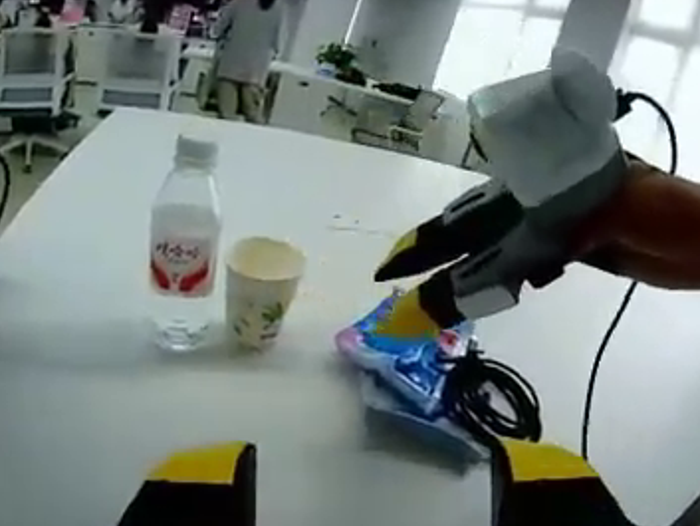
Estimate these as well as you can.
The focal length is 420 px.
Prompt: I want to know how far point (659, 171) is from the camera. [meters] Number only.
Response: 0.177

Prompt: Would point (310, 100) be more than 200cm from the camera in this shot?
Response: Yes

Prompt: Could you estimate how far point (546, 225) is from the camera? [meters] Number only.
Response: 0.205

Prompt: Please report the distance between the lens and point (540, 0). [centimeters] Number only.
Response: 318.1

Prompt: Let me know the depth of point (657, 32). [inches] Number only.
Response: 82.7

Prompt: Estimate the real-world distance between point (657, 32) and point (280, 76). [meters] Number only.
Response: 2.972

